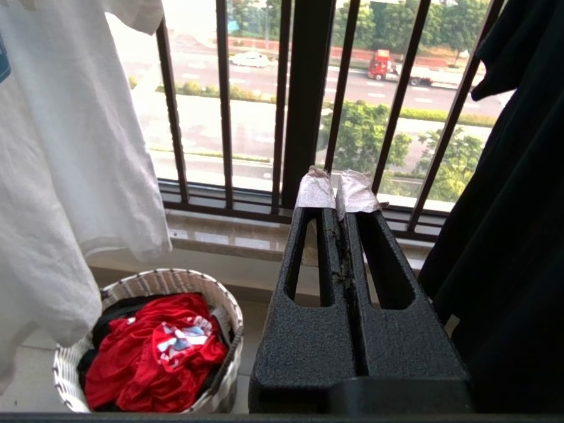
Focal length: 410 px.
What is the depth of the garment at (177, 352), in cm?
81.7
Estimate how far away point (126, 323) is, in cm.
79.0
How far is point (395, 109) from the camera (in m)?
0.885
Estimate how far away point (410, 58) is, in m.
0.794
